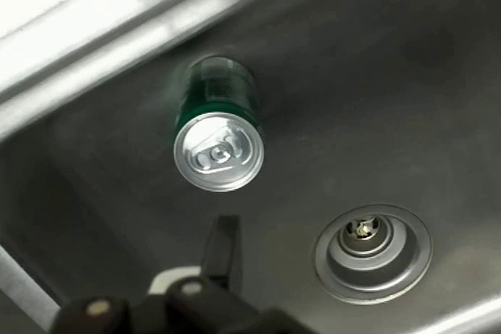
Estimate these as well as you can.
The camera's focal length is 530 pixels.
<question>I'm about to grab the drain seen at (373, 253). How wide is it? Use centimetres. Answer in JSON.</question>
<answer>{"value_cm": 11.2}</answer>
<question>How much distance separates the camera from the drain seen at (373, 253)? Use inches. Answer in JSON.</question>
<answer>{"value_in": 20.1}</answer>
